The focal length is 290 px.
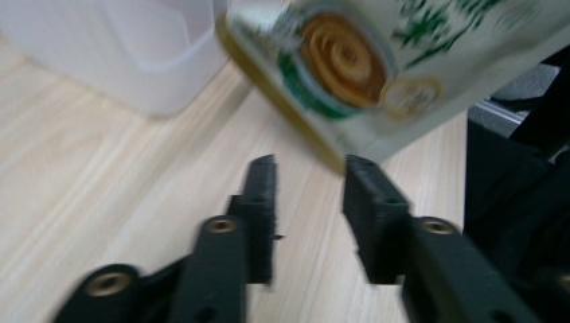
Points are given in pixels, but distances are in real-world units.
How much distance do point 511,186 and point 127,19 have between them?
14.26 inches

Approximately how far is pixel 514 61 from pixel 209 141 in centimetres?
16.8

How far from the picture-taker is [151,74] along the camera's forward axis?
0.152m

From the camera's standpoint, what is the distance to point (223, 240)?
0.213 ft

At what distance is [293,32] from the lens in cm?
14.8

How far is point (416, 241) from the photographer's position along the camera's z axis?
0.068 meters

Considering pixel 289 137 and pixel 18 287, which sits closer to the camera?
pixel 18 287

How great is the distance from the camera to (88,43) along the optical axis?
0.498 ft

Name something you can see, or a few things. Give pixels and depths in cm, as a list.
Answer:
- brown spiral pastry [343, 57]: 14.8 cm

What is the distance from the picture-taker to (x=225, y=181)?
0.181 m

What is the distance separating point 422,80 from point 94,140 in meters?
0.191

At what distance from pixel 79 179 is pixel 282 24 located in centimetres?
14.2

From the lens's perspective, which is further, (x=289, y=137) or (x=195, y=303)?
(x=289, y=137)

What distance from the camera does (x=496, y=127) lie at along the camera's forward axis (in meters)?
1.197

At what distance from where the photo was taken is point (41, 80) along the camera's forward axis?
7.72 inches

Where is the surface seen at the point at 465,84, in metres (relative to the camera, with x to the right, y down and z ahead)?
(0.087, -0.037, 0.139)

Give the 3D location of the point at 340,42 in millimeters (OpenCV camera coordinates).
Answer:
(28, -59, 144)

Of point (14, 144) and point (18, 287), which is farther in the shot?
point (14, 144)
